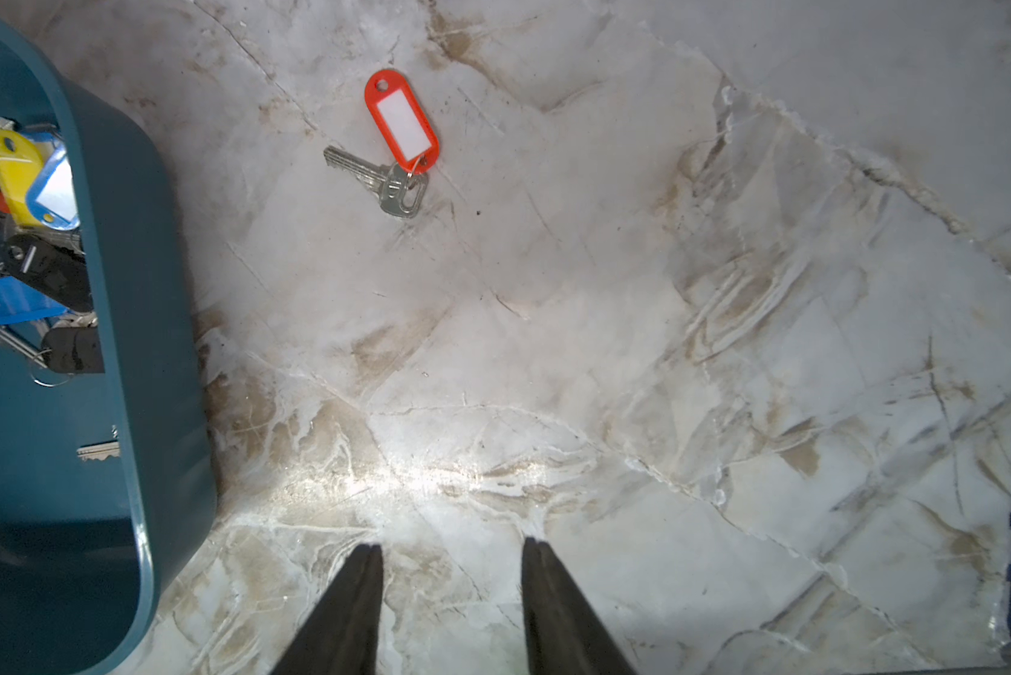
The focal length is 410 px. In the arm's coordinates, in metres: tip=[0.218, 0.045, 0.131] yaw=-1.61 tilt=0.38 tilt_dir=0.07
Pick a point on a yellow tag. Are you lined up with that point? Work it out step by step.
Yellow tag: at (12, 154)
Where the gripper would land: (466, 415)
Offset right in the picture ≈ -0.209 m
Offset up in the picture ≈ 0.117 m
Picture right, in the arm's axes = (cos(yaw), sin(yaw)) = (cos(-1.61), sin(-1.61)) = (-0.039, -0.999)
Picture up, in the arm's axes = (-sin(yaw), cos(yaw)) = (0.999, -0.039)
Move = offset right × picture right + offset up × picture up = -0.209 × (-0.039, -0.999) + 0.117 × (0.999, -0.039) = (0.125, 0.204) m
Goal = tip + move = (0.218, 0.045) + (0.125, 0.204) = (0.343, 0.249) m
Distance to move = √(0.125² + 0.204²) = 0.239 m
Lined up (within 0.02 m)? 0.239 ≥ 0.02, so no
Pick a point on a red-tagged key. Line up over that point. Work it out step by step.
Red-tagged key: at (391, 100)
Where the gripper would land: (466, 415)
Offset right in the picture ≈ -0.039 m
Offset up in the picture ≈ 0.147 m
Picture right, in the arm's axes = (cos(yaw), sin(yaw)) = (cos(-1.61), sin(-1.61)) = (-0.039, -0.999)
Picture up, in the arm's axes = (-sin(yaw), cos(yaw)) = (0.999, -0.039)
Move = offset right × picture right + offset up × picture up = -0.039 × (-0.039, -0.999) + 0.147 × (0.999, -0.039) = (0.148, 0.033) m
Goal = tip + move = (0.218, 0.045) + (0.148, 0.033) = (0.366, 0.078) m
Distance to move = √(0.148² + 0.033²) = 0.152 m
Lined up to begin with (within 0.02 m)? 0.152 ≥ 0.02, so no
